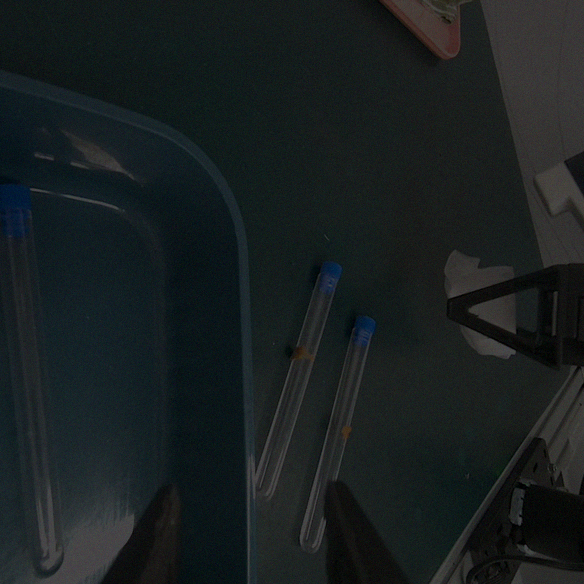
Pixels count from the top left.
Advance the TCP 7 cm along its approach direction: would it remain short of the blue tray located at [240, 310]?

Yes

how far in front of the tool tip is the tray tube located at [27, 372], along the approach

About 8.3 cm

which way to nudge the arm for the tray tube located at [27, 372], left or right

Left

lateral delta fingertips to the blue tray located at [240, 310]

Left by 0.5 cm

